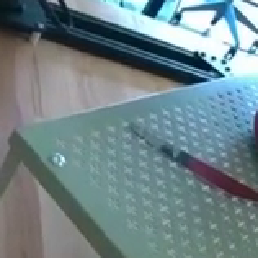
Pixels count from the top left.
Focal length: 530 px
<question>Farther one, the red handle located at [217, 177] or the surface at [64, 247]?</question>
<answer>The surface at [64, 247]</answer>
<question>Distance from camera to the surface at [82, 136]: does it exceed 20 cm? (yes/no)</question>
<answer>Yes</answer>
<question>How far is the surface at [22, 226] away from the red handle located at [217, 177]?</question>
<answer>Approximately 18 cm</answer>
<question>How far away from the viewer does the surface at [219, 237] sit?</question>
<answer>Approximately 32 cm</answer>
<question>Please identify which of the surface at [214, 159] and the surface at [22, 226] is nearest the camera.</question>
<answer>The surface at [214, 159]</answer>
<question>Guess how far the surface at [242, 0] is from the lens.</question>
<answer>Approximately 357 cm</answer>
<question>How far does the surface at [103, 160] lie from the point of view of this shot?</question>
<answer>Approximately 32 cm</answer>
